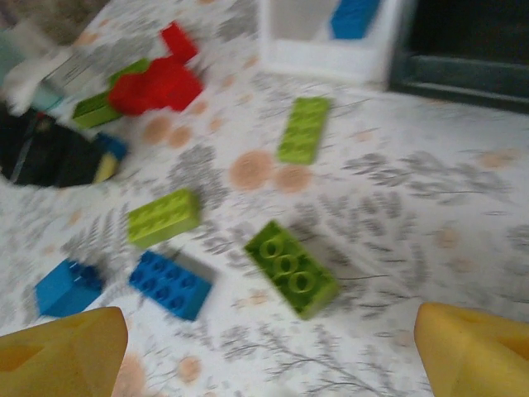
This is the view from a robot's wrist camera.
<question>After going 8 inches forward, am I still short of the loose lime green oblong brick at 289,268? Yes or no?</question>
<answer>no</answer>
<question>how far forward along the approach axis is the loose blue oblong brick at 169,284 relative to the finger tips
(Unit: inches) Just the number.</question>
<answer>5</answer>
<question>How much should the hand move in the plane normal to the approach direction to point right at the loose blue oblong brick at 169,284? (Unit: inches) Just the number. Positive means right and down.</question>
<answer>(-3, 4)</answer>
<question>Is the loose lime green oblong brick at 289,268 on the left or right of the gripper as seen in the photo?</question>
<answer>right</answer>
